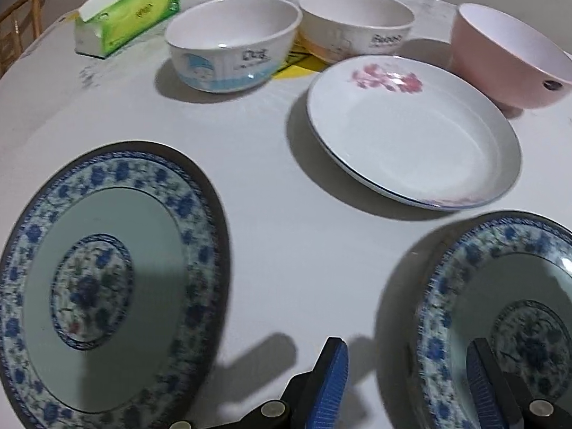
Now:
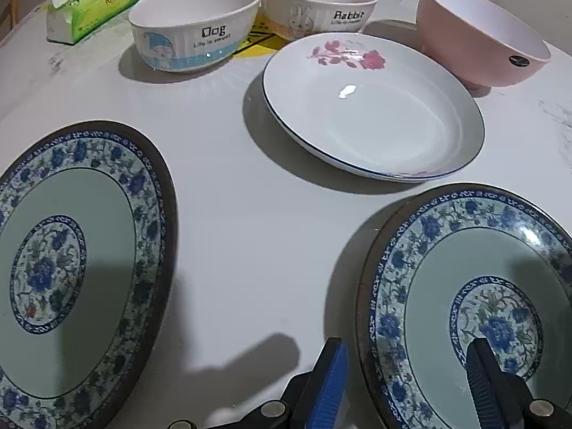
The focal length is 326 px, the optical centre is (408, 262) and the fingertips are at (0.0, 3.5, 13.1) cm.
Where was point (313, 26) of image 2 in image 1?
[351, 49]
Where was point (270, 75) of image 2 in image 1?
[314, 101]
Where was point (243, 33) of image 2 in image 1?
[283, 55]
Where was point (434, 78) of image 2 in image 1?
[470, 101]
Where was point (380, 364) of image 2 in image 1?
[427, 385]
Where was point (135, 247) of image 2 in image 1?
[186, 270]
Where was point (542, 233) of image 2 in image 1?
out of view
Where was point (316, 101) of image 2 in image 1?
[359, 127]
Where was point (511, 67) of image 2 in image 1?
[545, 91]
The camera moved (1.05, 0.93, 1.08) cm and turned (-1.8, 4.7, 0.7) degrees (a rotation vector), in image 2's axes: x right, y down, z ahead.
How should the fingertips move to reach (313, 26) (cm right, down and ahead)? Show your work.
Same point in image 1: (351, 49)
Lens distortion: too large to triangulate
Depth ≈ 21.1 cm
Right of the camera ≈ -7.9 cm
Down from the camera ≈ -19.7 cm
Offset = (right, down, depth) - fingertips = (-7.9, -19.7, 21.1) - (0.0, 3.5, 13.1) = (-7.9, -23.2, 8.0) cm
If I closed now, would that point be between the fingertips? no
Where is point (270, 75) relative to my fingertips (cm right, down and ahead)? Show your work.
Same point in image 1: (314, 101)
Lens distortion: too large to triangulate
Depth ≈ 18.1 cm
Right of the camera ≈ -9.4 cm
Down from the camera ≈ -12.7 cm
Offset = (right, down, depth) - fingertips = (-9.4, -12.7, 18.1) - (0.0, 3.5, 13.1) = (-9.4, -16.2, 5.0) cm
If I closed now, would that point be between the fingertips? no
